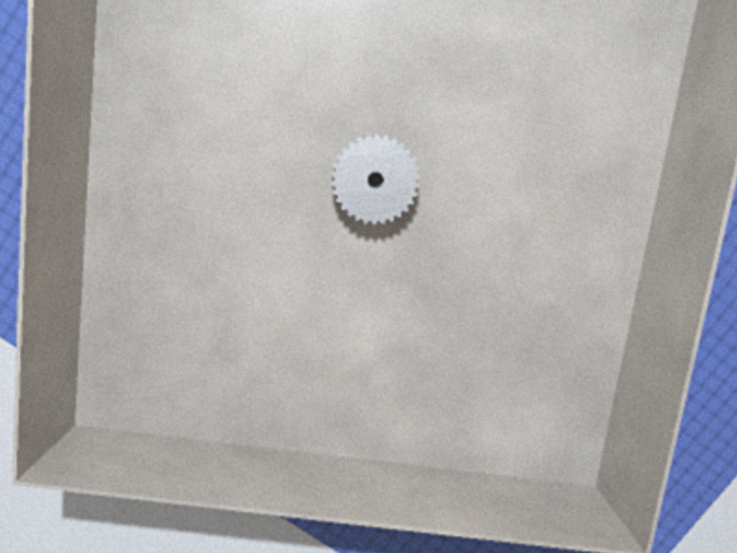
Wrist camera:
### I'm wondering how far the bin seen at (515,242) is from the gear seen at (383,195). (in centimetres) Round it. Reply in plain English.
The bin seen at (515,242) lies at a distance from the gear seen at (383,195) of about 8 centimetres.

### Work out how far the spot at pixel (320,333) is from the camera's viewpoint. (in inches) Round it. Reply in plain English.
The spot at pixel (320,333) has a depth from the camera of 16 inches.

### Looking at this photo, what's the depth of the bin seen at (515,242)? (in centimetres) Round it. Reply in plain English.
The bin seen at (515,242) has a depth from the camera of 40 centimetres.

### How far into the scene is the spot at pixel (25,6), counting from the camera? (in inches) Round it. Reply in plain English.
The z-distance from the camera to the spot at pixel (25,6) is 15 inches.

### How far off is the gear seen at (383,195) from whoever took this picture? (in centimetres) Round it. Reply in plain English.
From where the picture was taken, the gear seen at (383,195) is about 38 centimetres away.

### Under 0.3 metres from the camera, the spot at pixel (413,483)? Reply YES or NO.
NO

